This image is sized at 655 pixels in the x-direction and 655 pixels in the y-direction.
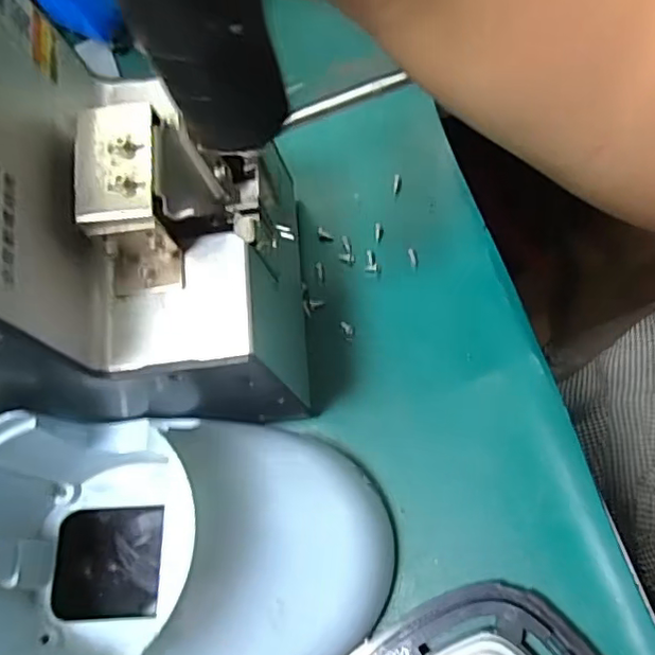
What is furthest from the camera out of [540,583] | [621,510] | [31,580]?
[621,510]

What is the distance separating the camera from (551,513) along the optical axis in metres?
0.25

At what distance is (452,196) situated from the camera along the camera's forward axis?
0.33m

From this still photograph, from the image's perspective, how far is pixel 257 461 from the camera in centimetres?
24.8

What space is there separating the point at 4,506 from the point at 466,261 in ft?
0.74

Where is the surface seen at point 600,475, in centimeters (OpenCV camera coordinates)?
(22.3, 11.9, 44.7)

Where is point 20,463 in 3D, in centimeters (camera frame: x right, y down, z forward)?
(-11.4, 5.7, 26.1)

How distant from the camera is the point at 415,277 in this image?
316 millimetres

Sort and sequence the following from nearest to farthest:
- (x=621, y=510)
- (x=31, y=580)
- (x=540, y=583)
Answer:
(x=540, y=583), (x=31, y=580), (x=621, y=510)

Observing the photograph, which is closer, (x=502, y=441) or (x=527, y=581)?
(x=527, y=581)

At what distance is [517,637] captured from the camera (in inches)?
8.92

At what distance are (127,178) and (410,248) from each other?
0.14m

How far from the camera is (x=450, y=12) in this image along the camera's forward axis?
7.48 inches

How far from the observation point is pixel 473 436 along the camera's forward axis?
27.5cm

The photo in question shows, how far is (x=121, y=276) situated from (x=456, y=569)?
0.579 ft

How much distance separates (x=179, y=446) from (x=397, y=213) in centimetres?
16.8

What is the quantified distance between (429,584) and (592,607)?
7.3cm

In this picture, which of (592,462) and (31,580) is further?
(592,462)

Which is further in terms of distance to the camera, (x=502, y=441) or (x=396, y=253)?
(x=396, y=253)

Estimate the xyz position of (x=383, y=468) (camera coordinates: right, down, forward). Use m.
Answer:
(0.028, 0.068, 0.280)

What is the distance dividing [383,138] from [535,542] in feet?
0.72

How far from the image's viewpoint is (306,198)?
13.58 inches

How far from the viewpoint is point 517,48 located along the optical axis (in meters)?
0.20
